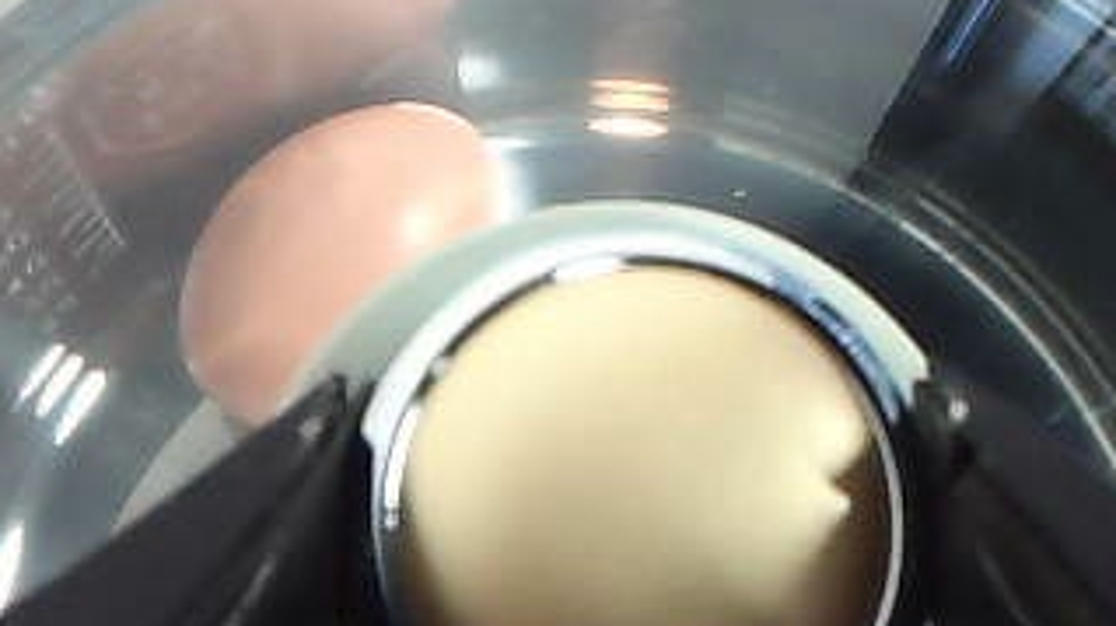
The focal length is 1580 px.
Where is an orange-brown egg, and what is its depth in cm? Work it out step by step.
Position in the image: (334, 246)
Edge pixels: (183, 357), (464, 120)
Apparent size = √((464 − 183)² + (357 − 120)²) = 368 px
True size ≈ 5.2 cm
Depth = focal length × true size / apparent size = 1580 × 5.2 / 368 = 22.3 cm
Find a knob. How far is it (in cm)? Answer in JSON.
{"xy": [641, 519], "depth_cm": 11.2}
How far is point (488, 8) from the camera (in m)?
0.233
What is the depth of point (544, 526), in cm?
11.2
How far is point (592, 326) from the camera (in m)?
0.117
